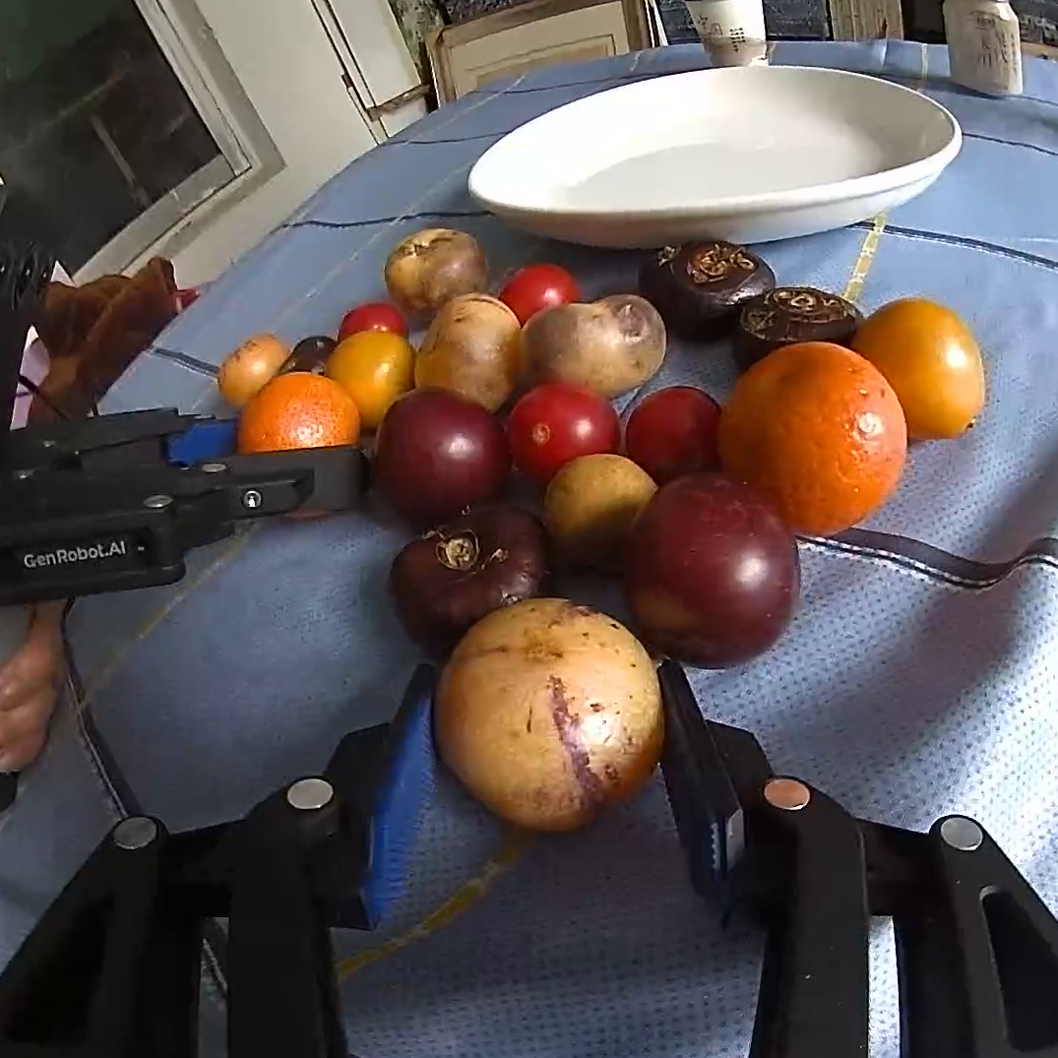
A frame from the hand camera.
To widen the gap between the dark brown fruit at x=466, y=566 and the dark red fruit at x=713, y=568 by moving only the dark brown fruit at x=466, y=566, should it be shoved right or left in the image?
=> left
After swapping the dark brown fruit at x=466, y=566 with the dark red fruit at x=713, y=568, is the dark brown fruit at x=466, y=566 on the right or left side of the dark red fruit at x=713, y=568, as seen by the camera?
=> right
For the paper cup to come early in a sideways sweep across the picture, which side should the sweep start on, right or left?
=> right
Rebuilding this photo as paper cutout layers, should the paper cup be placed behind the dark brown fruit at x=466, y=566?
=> yes
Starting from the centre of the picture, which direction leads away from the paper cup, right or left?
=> left
